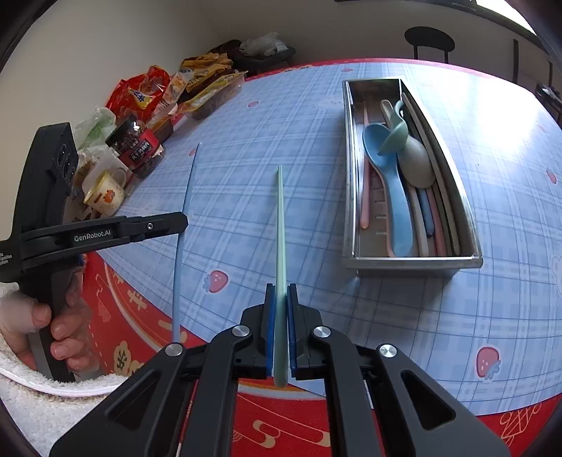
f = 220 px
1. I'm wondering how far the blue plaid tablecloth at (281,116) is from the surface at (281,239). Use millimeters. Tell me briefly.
Around 252 millimeters.
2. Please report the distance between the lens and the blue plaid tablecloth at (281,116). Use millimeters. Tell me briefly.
It's about 323 millimeters away.
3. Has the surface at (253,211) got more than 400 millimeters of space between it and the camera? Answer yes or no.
No
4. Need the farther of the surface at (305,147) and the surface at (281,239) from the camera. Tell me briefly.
That would be the surface at (305,147).
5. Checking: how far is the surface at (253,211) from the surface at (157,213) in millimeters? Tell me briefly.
Roughly 194 millimeters in a straight line.
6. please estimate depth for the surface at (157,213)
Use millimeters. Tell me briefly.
Around 316 millimeters.
